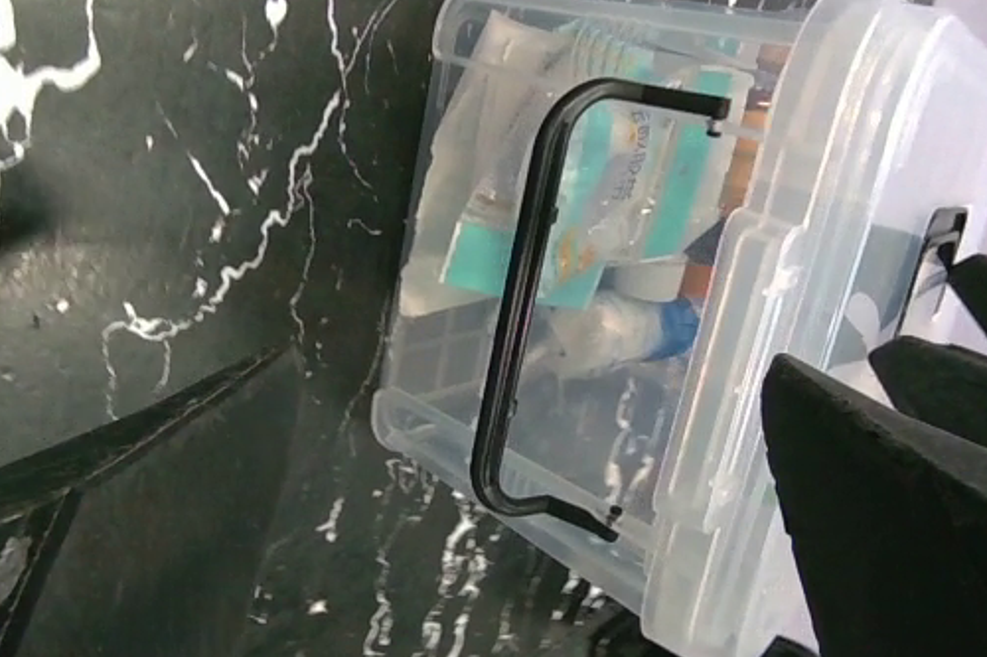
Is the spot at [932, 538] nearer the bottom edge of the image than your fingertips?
Yes.
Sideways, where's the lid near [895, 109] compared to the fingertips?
Something like 7.0 centimetres to the right.
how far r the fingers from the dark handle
Around 3.6 centimetres, I'd say.
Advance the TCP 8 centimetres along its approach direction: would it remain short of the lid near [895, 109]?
No
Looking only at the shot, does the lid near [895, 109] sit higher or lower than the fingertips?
In the shot, the lid near [895, 109] appears higher than the fingertips.
